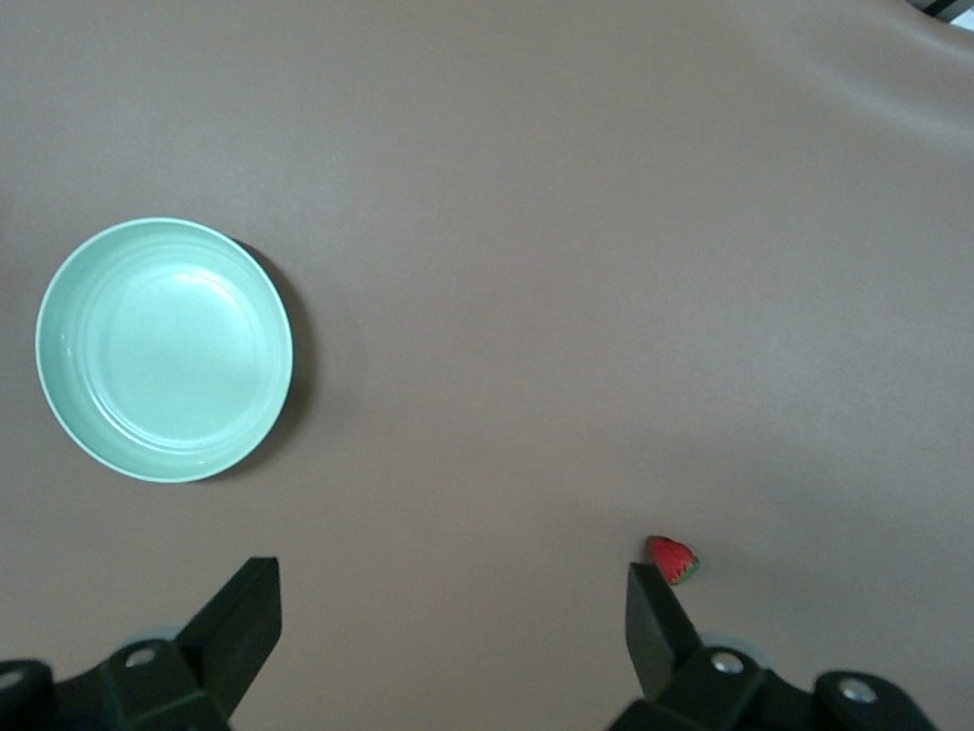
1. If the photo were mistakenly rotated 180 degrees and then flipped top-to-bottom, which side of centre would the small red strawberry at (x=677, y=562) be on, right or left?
Left.
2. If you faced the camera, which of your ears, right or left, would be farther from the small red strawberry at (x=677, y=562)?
Right.
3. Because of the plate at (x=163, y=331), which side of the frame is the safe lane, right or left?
Right.
